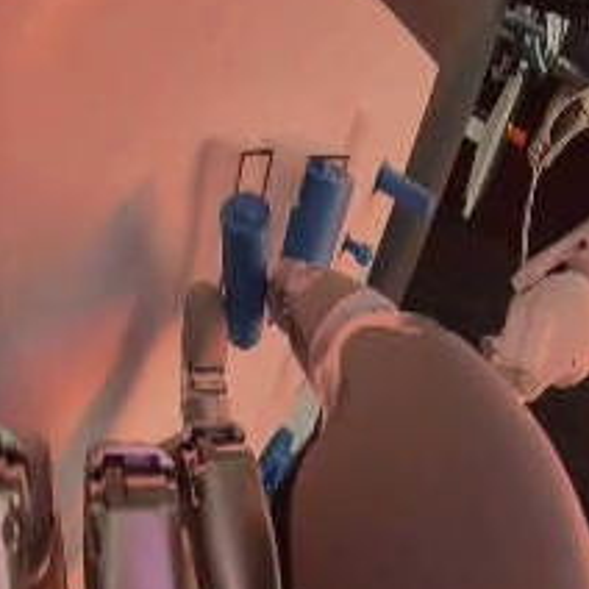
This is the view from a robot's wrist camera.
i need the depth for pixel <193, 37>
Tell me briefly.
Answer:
I'd estimate 99 mm.
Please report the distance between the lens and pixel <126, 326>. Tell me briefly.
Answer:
Its depth is about 118 mm.
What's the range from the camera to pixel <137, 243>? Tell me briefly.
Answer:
I'd estimate 111 mm.
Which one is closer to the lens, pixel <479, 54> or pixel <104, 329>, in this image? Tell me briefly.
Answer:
Pixel <104, 329> is nearer.
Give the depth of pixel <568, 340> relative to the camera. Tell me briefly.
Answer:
Depth: 305 mm.
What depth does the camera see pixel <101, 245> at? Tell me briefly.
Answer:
Looks like 99 mm.
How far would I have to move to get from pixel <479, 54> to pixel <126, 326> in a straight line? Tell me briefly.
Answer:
Around 540 mm, point to point.
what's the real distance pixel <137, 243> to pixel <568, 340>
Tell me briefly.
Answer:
I'd say 365 mm.
